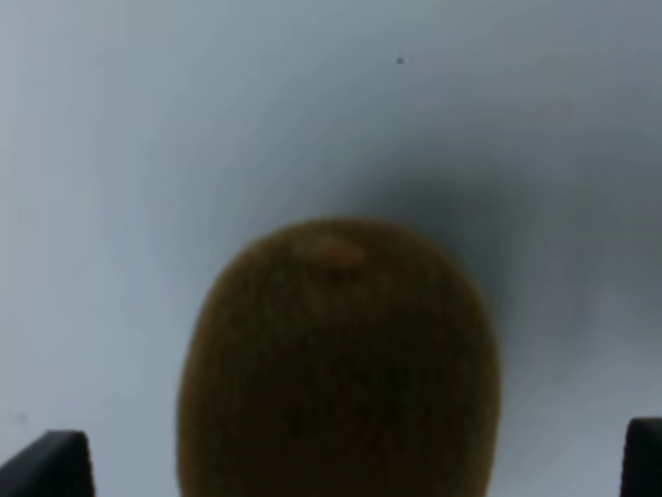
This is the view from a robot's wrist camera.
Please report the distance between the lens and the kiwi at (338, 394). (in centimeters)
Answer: Roughly 11.6 cm
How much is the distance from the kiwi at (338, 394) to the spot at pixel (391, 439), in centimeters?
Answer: Roughly 1.1 cm
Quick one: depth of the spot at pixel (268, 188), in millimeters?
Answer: Roughly 148 mm
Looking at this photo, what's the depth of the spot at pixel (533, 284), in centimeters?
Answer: Roughly 14.5 cm
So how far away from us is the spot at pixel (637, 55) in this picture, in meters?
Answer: Roughly 0.125 m
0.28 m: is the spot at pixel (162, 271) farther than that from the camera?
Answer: No
